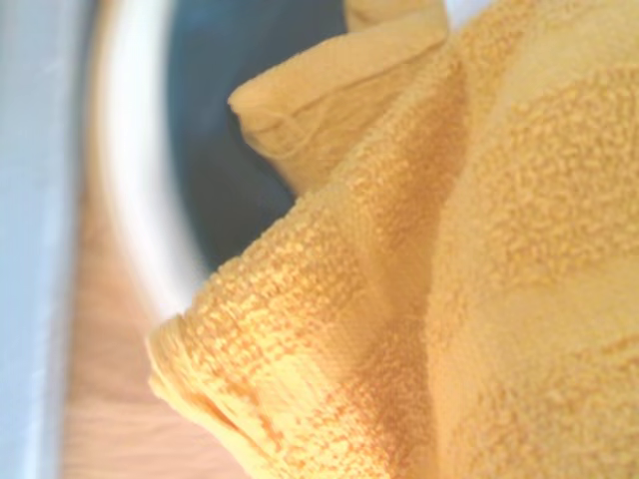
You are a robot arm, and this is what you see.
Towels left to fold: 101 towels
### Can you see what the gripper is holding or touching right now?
No, the gripper's jaws can't be clearly seen, so I can't tell whether it is holding or touching anything.

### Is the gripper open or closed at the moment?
I can't tell, because no gripper jaws are clearly visible in the photo.

### How far back from the lens is the spot near (129, 190) (cm)? Digits only.
18.5

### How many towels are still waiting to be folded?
There are 101 towels left to fold.

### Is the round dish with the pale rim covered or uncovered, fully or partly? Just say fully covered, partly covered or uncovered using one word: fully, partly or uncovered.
Partly

